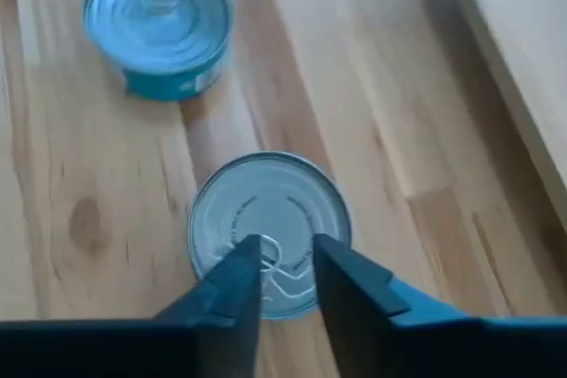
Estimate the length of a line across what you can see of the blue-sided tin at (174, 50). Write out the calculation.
True size ≈ 6.9 cm
Endpoints: (101, 50), (226, 50)
Size in pixels = 226 − 101 = 125 px
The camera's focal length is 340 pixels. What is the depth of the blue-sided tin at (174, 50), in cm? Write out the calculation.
Depth = focal length × true size ÷ size in pixels = 340 × 6.9 ÷ 125 = 18.8 cm
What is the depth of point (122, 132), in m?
0.209
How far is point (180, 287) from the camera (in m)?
0.191
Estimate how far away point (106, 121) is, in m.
0.210
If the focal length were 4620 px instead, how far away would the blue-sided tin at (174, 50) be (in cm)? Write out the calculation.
Depth = focal length × true size ÷ size in pixels = 4620 × 6.9 ÷ 125 = 255.0 cm
